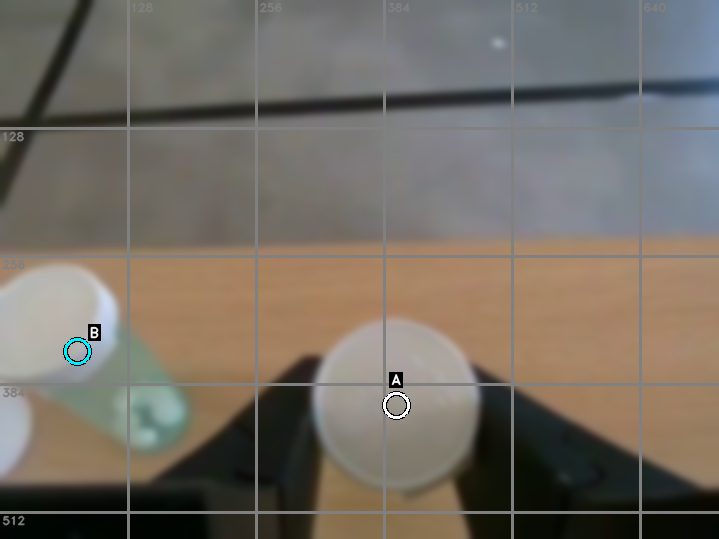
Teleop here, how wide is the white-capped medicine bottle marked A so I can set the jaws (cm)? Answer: It's about 2.6 cm across.
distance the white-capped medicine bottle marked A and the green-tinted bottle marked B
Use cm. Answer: I'd say 6.3 cm.
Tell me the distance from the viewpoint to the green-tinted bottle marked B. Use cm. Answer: Maybe 10.1 cm.
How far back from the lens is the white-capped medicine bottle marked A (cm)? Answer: Approximately 8.4 cm.
